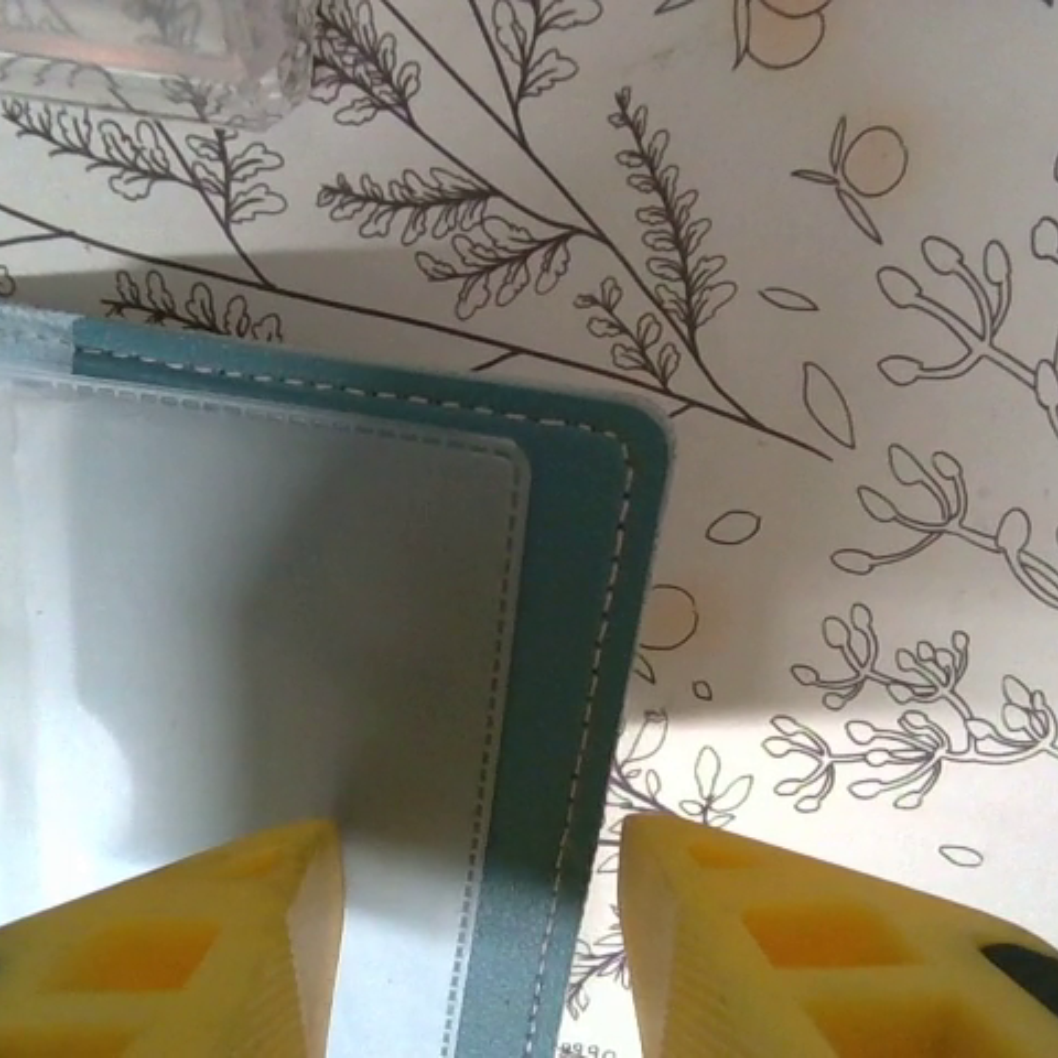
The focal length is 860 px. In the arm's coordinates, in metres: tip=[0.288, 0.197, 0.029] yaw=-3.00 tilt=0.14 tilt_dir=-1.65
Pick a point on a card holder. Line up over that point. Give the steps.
Card holder: pixel (184, 594)
Going straight down, the gripper lands at: (479, 812)
Offset right in the image ~ -0.033 m
Offset up in the image ~ 0.027 m
Image right, in the arm's axes = (cos(yaw), sin(yaw)) = (cos(-3.00), sin(-3.00)) = (-0.990, -0.141)
Image up, in the arm's axes = (-sin(yaw), cos(yaw)) = (0.141, -0.990)
Move = offset right * image right + offset up * image up = -0.033 * (-0.990, -0.141) + 0.027 * (0.141, -0.990) = (0.036, -0.022) m
Goal = tip + move = (0.288, 0.197) + (0.036, -0.022) = (0.324, 0.175) m
Length of the move = sqrt(0.036**2 + (-0.022)**2) = 0.042 m
Lined up before the move (within 0.02 m)? 0.042 >= 0.02, so no
